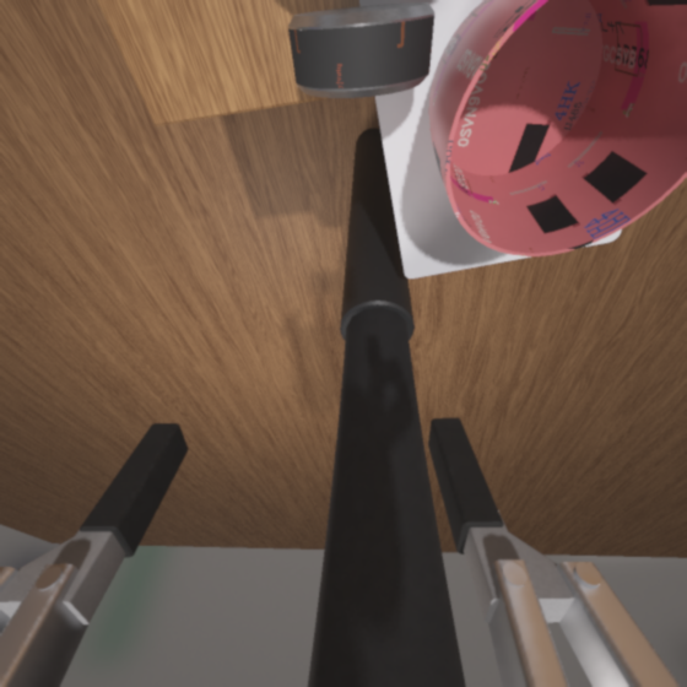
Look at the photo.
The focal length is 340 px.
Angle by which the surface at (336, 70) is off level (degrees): 18°
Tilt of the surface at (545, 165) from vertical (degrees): 6°
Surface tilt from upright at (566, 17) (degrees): 90°
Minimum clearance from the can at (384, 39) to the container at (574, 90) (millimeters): 8mm
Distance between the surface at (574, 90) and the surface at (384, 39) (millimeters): 168mm
